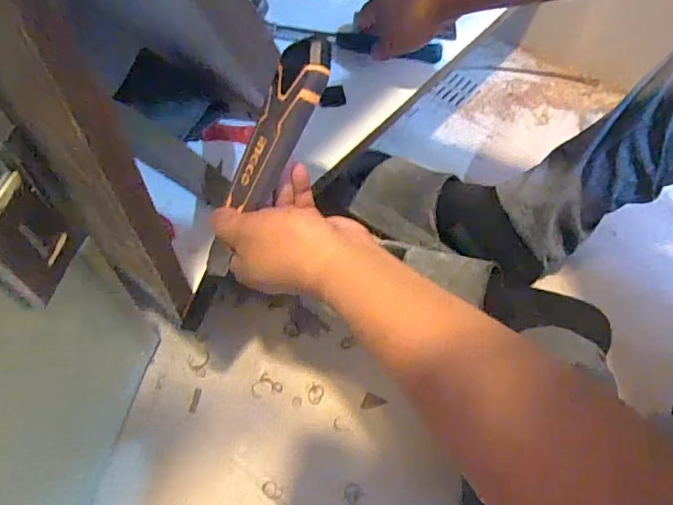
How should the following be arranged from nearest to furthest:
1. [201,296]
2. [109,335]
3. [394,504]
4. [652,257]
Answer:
1. [201,296]
2. [394,504]
3. [109,335]
4. [652,257]

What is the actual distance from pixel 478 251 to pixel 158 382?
40.2cm

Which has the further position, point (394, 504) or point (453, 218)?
point (453, 218)

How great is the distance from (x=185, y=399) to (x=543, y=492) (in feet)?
1.296

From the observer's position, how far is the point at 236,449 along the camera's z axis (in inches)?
19.88

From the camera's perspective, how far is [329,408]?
0.527 metres

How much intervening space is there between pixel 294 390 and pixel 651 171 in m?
0.439

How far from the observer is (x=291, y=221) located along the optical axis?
321mm

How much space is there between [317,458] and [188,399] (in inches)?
6.06

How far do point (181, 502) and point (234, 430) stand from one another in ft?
0.269

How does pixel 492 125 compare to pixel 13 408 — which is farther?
pixel 492 125

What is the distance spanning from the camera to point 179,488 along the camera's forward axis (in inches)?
18.95

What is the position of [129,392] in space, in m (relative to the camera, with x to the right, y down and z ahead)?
(-0.224, 0.152, 0.525)

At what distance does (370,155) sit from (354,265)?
385mm

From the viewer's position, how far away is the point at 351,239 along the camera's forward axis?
0.326 metres

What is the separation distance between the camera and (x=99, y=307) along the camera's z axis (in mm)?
537

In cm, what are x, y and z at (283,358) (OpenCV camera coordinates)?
(-6.0, 12.0, 55.0)

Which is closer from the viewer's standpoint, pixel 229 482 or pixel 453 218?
pixel 229 482

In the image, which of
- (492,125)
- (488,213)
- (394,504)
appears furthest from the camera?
(492,125)

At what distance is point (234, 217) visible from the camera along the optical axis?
34.3 centimetres

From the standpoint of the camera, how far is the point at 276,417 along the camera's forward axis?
1.713 ft

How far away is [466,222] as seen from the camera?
0.592 metres

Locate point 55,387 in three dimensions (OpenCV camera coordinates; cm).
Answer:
(-28.9, 13.9, 49.9)
